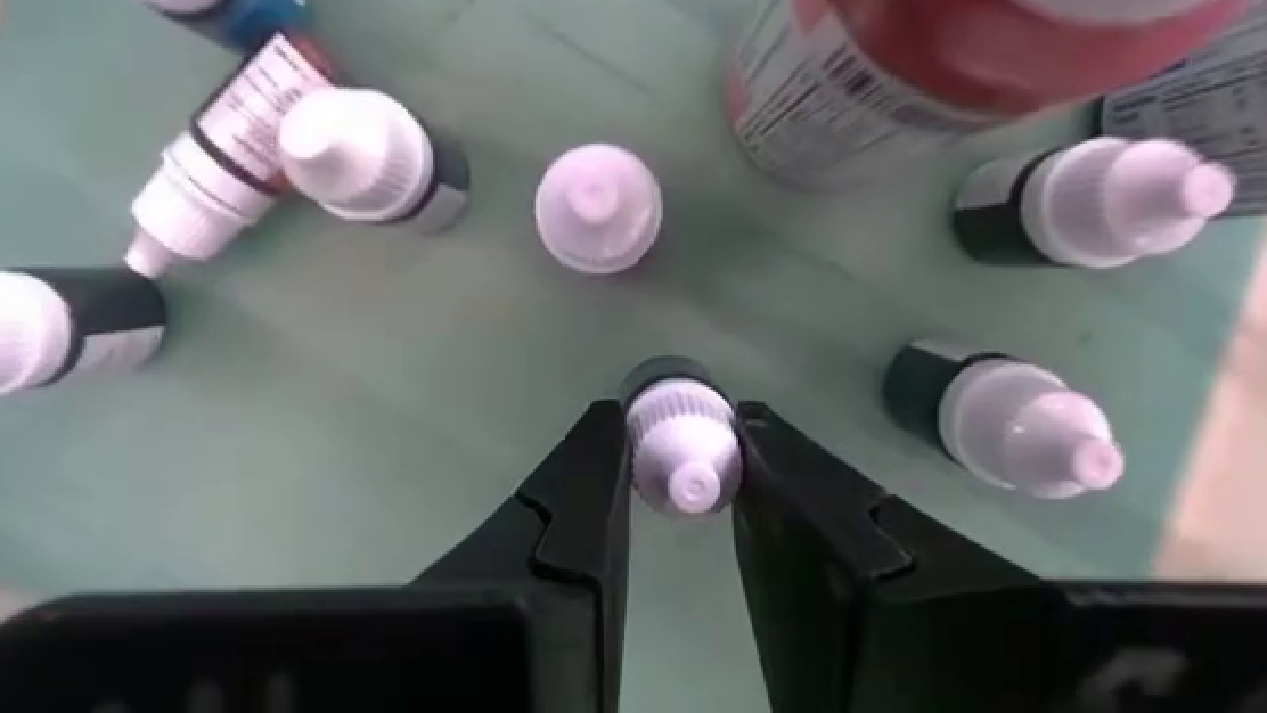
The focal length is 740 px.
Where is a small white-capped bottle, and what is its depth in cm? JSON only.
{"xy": [1094, 203], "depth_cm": 9.7}
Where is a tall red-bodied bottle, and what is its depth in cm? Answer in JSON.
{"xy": [962, 10], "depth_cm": 5.7}
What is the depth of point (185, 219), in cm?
12.2
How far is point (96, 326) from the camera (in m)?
0.122
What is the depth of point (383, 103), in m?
0.099
